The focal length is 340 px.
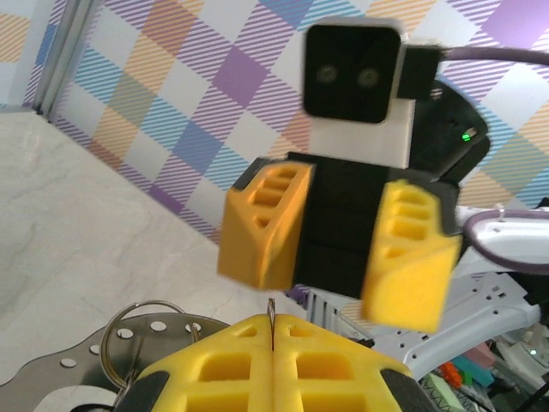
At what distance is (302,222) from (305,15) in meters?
0.586

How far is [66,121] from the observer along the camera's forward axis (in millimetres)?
771

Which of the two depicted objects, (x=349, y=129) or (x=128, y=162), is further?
(x=128, y=162)

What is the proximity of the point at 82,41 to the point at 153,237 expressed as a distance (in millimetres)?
449

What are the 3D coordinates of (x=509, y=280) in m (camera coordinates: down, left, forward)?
(0.088, -0.289, 0.401)

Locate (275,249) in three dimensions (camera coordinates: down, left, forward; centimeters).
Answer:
(1.4, -0.2, 10.9)

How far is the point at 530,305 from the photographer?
0.386 metres

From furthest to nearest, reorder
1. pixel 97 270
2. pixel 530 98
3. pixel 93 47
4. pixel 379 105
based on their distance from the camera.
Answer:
pixel 93 47 → pixel 530 98 → pixel 97 270 → pixel 379 105

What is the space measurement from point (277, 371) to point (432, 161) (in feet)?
0.628

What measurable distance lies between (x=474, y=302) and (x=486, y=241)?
145mm

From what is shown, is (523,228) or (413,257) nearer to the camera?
(413,257)

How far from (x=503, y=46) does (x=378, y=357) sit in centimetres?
70.5

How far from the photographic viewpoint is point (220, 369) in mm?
72

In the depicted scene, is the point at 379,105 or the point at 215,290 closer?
the point at 379,105

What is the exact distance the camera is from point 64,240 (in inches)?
19.01

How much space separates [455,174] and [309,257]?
0.461ft

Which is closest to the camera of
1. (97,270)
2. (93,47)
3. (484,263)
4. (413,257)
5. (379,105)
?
(413,257)

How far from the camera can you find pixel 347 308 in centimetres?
78.9

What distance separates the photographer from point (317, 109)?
16.0cm

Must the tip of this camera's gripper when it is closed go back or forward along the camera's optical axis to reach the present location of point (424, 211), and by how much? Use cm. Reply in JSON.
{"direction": "forward", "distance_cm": 2.6}

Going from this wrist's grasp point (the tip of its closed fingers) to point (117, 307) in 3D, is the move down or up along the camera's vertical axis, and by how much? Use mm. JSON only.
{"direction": "down", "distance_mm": 99}

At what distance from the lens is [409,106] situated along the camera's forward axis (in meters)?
0.151

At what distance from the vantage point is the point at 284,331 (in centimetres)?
7.9

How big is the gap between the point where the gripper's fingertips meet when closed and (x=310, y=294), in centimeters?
71.0

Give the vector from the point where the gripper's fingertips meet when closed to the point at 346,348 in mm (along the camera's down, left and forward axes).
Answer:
(-5, -15, -22)

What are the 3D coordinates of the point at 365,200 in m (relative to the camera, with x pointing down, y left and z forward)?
(-0.003, -0.045, 0.157)

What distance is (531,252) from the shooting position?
1.042 ft
